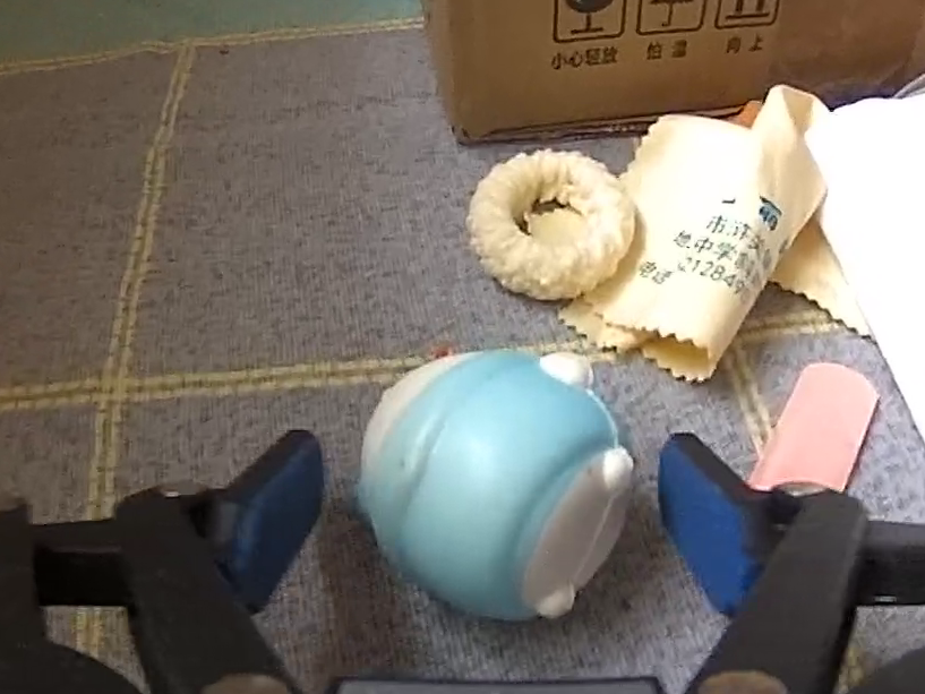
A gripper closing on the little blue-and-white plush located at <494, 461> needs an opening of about 1.7 inches.
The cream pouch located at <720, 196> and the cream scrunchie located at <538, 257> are 1.8 inches apart.
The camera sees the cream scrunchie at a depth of 7.8 inches.
